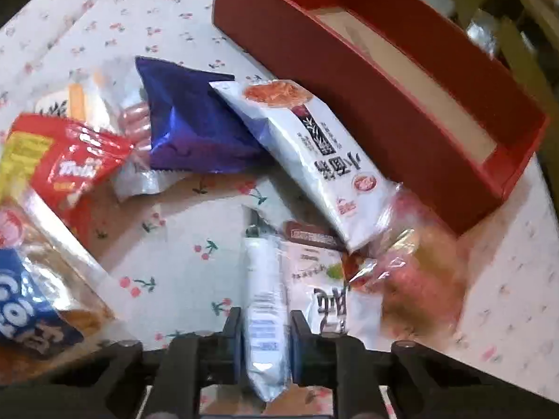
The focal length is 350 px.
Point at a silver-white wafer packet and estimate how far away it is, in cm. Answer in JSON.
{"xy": [263, 287], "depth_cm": 12.0}
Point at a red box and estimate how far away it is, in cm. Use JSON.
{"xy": [355, 65], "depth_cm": 20.3}
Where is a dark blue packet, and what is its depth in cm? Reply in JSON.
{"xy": [190, 130], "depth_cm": 18.5}
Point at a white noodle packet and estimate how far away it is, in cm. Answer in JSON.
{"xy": [307, 145], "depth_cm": 19.8}
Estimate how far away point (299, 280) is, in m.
0.165
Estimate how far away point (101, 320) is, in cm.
12.6
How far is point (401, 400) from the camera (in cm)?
7.3
